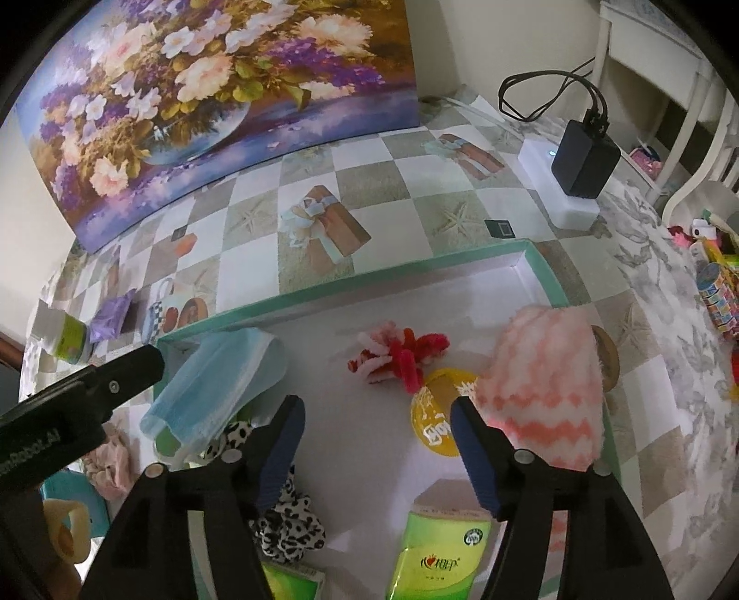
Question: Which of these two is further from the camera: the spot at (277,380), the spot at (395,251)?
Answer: the spot at (395,251)

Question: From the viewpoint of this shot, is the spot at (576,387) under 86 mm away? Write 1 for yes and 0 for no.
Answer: 0

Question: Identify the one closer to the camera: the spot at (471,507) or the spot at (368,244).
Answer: the spot at (471,507)

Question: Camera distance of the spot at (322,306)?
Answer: roughly 196 mm

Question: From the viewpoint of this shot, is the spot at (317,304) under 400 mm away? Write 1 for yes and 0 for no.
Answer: 1

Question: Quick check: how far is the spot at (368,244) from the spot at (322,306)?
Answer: roughly 66 mm

